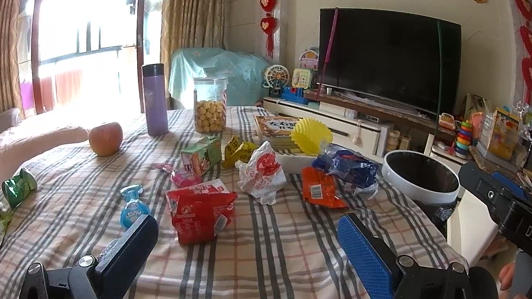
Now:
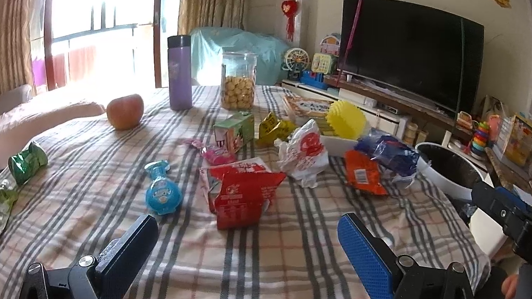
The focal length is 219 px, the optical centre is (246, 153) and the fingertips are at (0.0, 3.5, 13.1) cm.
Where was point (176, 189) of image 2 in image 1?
[146, 210]
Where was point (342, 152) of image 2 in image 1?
[299, 169]
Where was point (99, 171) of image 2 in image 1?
[82, 195]
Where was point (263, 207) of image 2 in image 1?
[217, 224]
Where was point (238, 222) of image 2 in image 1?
[196, 237]
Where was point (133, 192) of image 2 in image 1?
[110, 213]
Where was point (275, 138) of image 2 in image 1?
[237, 159]
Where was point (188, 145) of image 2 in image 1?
[160, 169]
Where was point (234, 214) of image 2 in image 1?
[190, 230]
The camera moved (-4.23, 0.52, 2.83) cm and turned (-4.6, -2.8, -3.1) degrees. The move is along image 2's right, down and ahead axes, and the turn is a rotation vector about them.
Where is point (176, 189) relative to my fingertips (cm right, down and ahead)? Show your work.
In image 1: (146, 210)
Lens distortion: too large to triangulate
Depth by eye ≈ 25.4 cm
Right of the camera ≈ -8.5 cm
Down from the camera ≈ 4.5 cm
Offset = (right, down, depth) - fingertips = (-8.5, 4.5, 25.4) - (0.0, 3.5, 13.1) = (-8.5, 1.0, 12.3) cm
Would closing now pinch that exact spot? no
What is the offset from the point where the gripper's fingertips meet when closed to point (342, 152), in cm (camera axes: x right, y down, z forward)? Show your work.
In image 1: (299, 169)
Lens distortion: too large to triangulate
Depth by eye ≈ 33.4 cm
Right of the camera ≈ 15.9 cm
Down from the camera ≈ -0.1 cm
Offset = (right, down, depth) - fingertips = (15.9, -0.1, 33.4) - (0.0, 3.5, 13.1) = (15.9, -3.6, 20.3) cm
Would closing now pinch that exact spot? no
